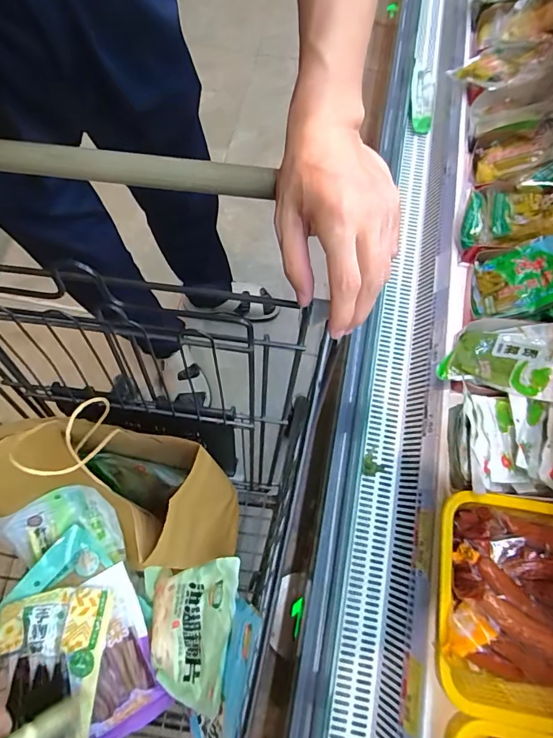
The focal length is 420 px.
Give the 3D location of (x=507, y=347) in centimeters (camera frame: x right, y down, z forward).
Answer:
(38.1, -3.7, 69.0)

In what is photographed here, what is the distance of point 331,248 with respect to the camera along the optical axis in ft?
0.923

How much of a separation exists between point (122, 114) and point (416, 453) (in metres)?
0.691

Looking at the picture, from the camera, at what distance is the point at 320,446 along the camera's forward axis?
893mm

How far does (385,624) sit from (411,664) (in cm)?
7.8

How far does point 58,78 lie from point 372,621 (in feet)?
2.862

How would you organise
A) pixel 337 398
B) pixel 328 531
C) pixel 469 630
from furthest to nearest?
pixel 337 398 > pixel 328 531 > pixel 469 630

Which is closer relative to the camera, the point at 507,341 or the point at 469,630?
the point at 469,630

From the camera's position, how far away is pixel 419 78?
1007 millimetres

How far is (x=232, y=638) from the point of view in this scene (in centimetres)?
52.0

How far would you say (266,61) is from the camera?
4.743 feet

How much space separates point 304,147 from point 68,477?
0.481 metres

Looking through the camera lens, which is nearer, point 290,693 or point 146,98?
point 146,98

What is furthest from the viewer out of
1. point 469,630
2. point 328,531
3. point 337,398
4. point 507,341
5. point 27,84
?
point 337,398

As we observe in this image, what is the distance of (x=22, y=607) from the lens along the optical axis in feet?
1.866

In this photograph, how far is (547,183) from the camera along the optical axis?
2.462 ft

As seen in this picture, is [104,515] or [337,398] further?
[337,398]

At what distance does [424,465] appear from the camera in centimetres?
73.6

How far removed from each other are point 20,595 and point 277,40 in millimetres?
1793

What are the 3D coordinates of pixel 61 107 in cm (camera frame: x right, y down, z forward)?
(-23.3, -28.5, 44.0)

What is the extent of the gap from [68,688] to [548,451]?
0.709 m

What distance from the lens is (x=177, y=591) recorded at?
60.1 centimetres

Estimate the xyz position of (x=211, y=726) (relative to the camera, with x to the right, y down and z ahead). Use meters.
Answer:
(-0.072, 0.393, 0.506)
